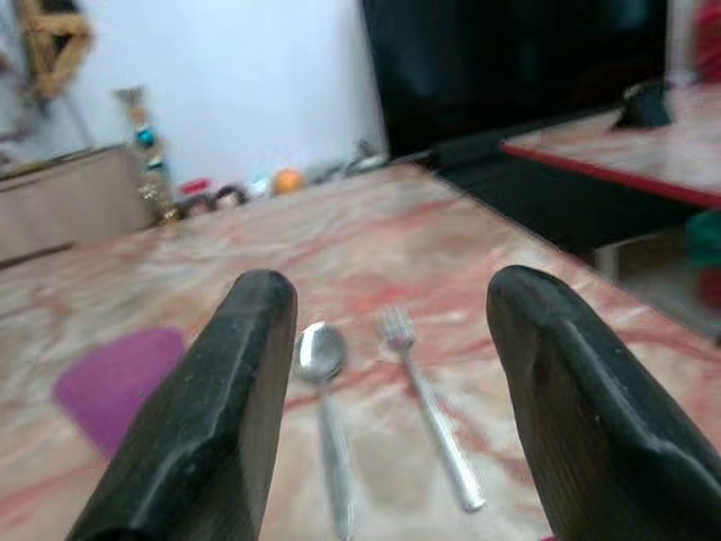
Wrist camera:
Q1. Can you tell me which is farther away, the point at (316, 477) or the point at (176, 286)?
A1. point at (176, 286)

Q2. Camera distance of the point at (74, 414) in cm?
A2. 23.8

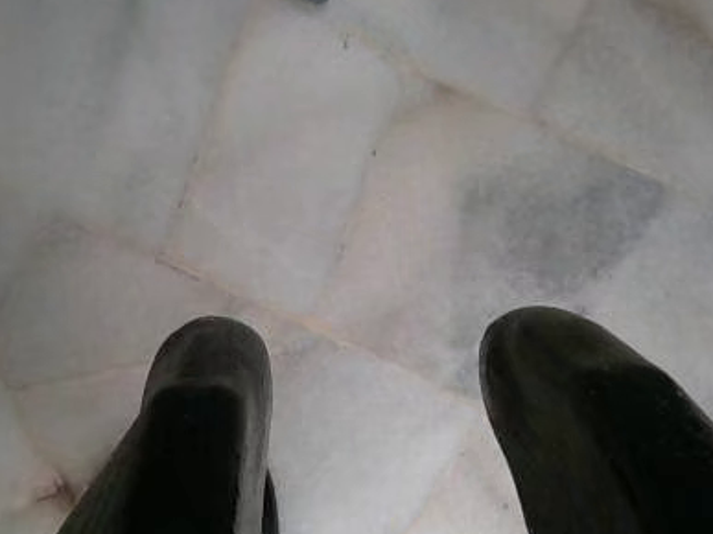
Q3. Camera distance of the point at (411, 247) in cm?
A3. 66.2

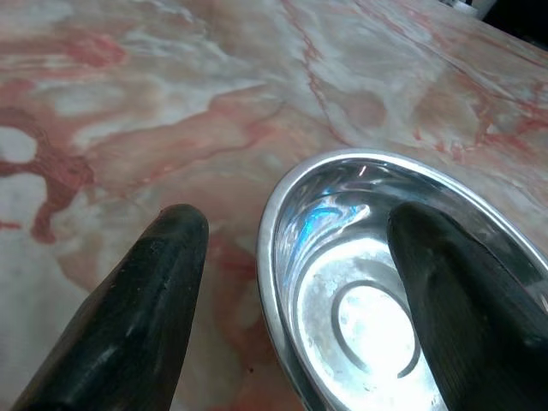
Q4. Camera distance of the point at (36, 131) in cm?
A4. 17.5

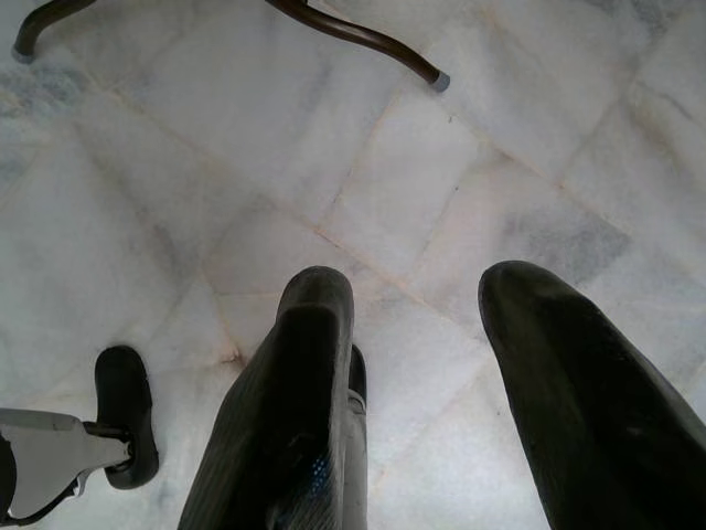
Q5. Camera distance of the point at (386, 435) in cm?
A5. 62.8

